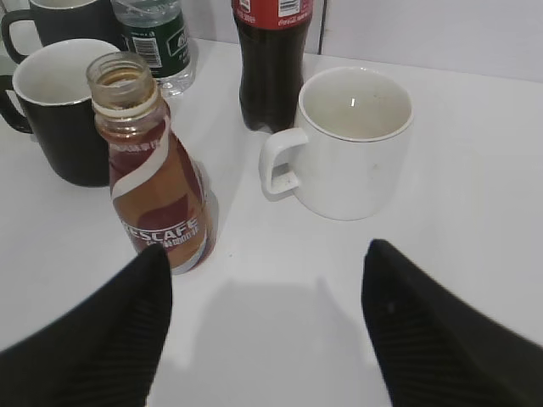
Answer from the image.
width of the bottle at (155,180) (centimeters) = 4.0
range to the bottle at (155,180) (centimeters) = 21.2
